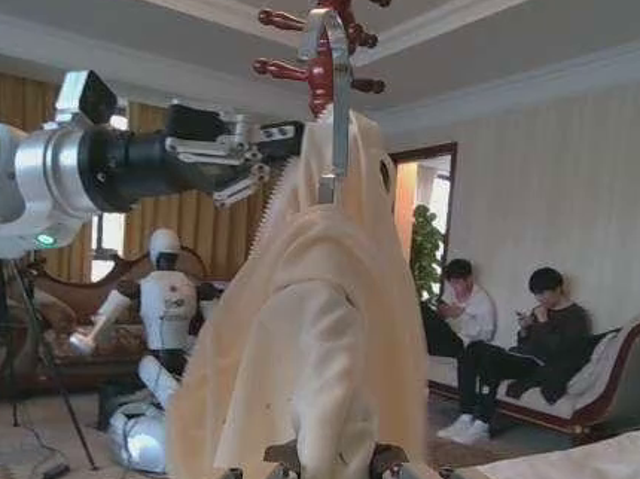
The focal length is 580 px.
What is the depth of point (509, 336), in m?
4.375
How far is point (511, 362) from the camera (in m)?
3.616
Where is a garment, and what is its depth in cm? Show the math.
Location: (484, 363)
Edges: (459, 404), (508, 352)
Size in pixels = sqrt((508 - 459)**2 + (404 - 352)**2) = 71 px
Actual size ~ 44.9 cm
Distance = focal length * actual size / size in pixels = 580 * 44.9 / 71 = 366.8 cm
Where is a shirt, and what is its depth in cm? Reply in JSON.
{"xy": [475, 323], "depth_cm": 446.1}
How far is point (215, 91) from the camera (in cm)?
479.8
